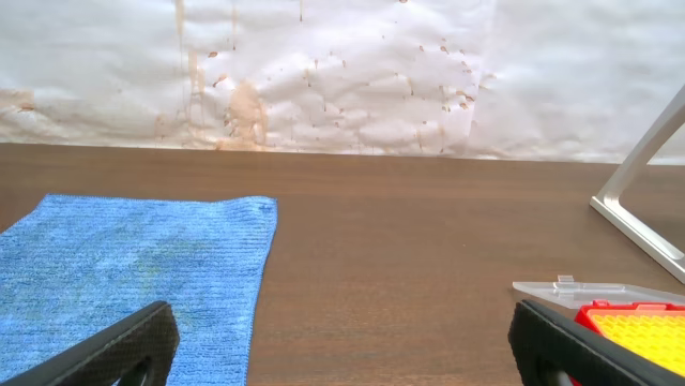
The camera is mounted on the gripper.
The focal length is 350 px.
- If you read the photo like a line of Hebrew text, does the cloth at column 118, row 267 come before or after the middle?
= after
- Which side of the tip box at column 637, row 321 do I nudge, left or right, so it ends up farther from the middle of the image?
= left
